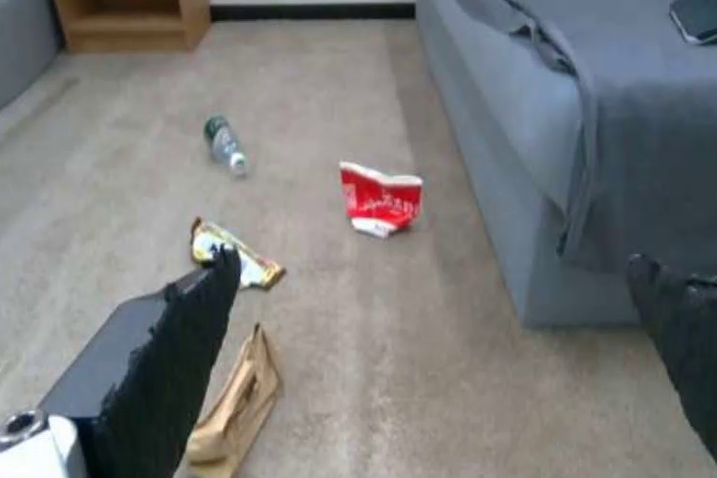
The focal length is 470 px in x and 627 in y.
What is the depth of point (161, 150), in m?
1.093
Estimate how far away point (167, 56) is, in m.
1.549
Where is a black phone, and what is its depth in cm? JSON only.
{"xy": [714, 11], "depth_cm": 63.7}
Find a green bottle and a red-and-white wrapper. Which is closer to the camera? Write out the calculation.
Green bottle: pixel (224, 142), depth: about 102.5 cm
Red-and-white wrapper: pixel (380, 200), depth: about 87.2 cm
Depths: 87.2 < 102.5
Closer to the camera: red-and-white wrapper
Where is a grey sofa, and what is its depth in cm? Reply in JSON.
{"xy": [681, 141], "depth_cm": 51.9}
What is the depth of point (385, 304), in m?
0.749
